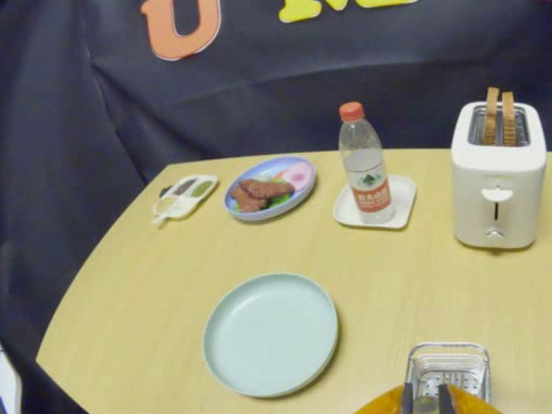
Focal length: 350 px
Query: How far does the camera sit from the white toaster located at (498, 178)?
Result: about 34.5 cm
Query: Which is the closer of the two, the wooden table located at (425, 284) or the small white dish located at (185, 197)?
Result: the wooden table
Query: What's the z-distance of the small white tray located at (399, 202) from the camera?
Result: about 58.4 cm
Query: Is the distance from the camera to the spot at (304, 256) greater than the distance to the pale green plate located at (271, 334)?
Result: yes
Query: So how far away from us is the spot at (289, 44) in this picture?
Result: about 84.4 cm
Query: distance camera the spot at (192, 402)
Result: about 41.6 cm
